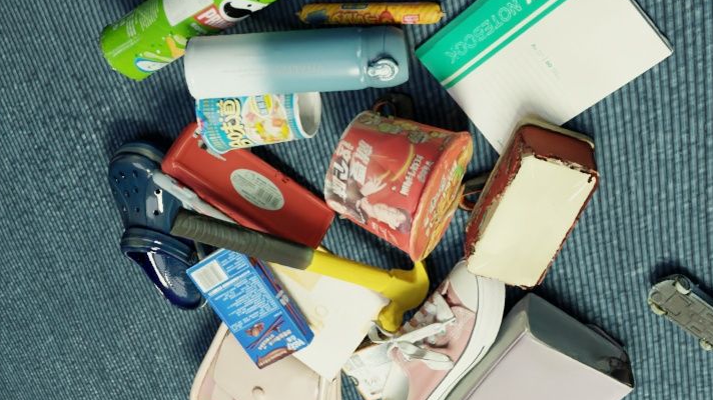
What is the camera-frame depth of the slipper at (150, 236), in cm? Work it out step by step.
Edges: (126, 143), (181, 308)
Physical span parallel to the image plane ~ 21.9 cm
Span in pixels = sqrt((181 - 126)**2 + (308 - 143)**2) = 174 px
Focal length ~ 920 px
Depth = focal length * physical span / span in pixels = 920 * 21.9 / 174 = 115.8 cm
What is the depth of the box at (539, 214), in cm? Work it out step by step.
Edges: (567, 129), (486, 278)
Physical span parallel to the image plane ~ 17.0 cm
Span in pixels = sqrt((567 - 486)**2 + (278 - 129)**2) = 170 px
Depth = focal length * physical span / span in pixels = 920 * 17.0 / 170 = 92.0 cm
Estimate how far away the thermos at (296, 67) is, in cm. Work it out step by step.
Edges: (184, 69), (409, 54)
Physical span parallel to the image plane ~ 22.5 cm
Span in pixels = sqrt((409 - 184)**2 + (69 - 54)**2) = 225 px
Depth = focal length * physical span / span in pixels = 920 * 22.5 / 225 = 92.0 cm
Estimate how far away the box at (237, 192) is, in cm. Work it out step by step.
Edges: (173, 142), (324, 236)
Physical span parallel to the image plane ~ 20.6 cm
Span in pixels = sqrt((324 - 173)**2 + (236 - 142)**2) = 178 px
Depth = focal length * physical span / span in pixels = 920 * 20.6 / 178 = 106.5 cm
